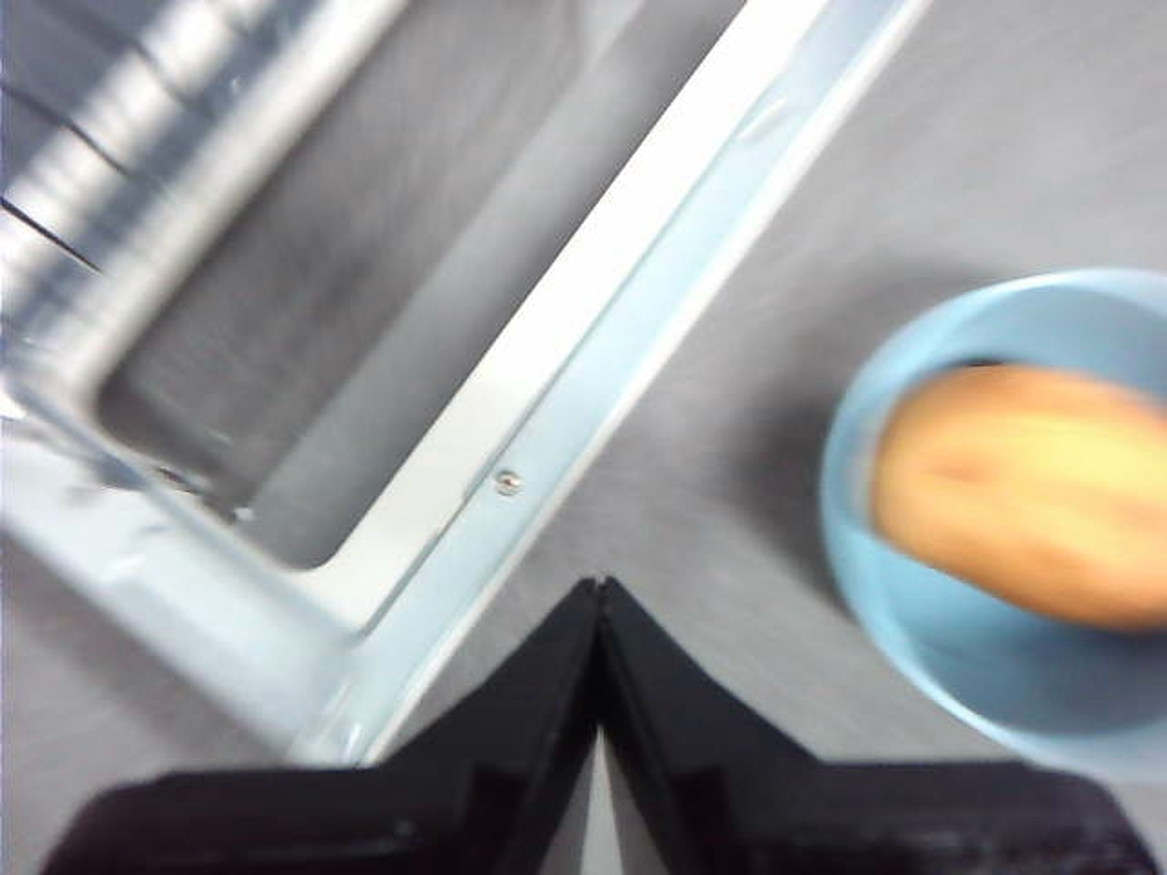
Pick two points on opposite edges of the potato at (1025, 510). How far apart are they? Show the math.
Physical size ≈ 6.2 cm
Edges: (1010, 599), (1051, 370)
Apparent size = √((1051 - 1010)² + (599 - 370)²) = 233 px
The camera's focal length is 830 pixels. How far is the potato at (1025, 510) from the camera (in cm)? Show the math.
Distance = focal length × physical size / apparent size = 830 × 6.2 / 233 = 22.1 cm
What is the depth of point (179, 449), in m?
0.275
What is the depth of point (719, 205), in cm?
23.5
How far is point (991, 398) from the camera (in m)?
0.217
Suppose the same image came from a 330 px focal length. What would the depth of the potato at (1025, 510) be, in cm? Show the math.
Distance = focal length × physical size / apparent size = 330 × 6.2 / 233 = 8.8 cm
